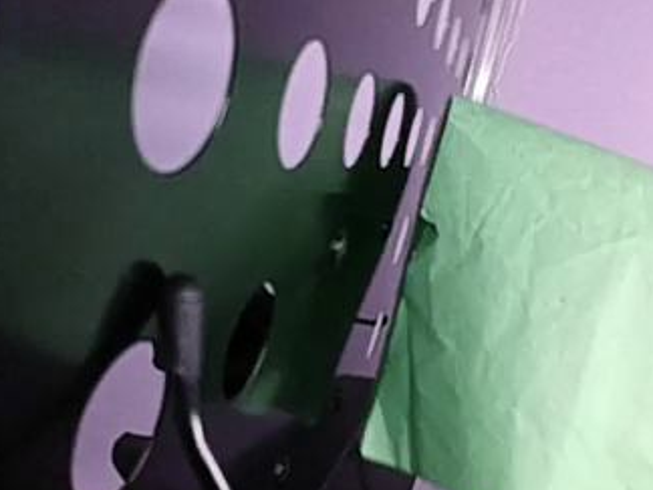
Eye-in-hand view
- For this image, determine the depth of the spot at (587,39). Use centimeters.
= 81.5
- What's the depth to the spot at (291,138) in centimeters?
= 11.3
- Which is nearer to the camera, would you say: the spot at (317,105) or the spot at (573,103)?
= spot at (317,105)
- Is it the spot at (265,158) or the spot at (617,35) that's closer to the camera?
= spot at (265,158)
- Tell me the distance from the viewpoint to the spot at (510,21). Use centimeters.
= 89.0
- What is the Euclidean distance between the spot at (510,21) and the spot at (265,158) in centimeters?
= 88.2
